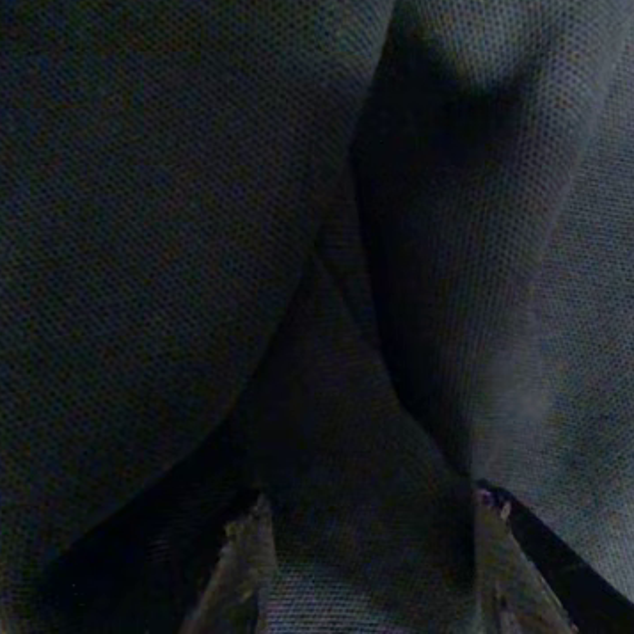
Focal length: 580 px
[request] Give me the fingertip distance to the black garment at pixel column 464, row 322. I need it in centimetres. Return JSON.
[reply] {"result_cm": 3.6}
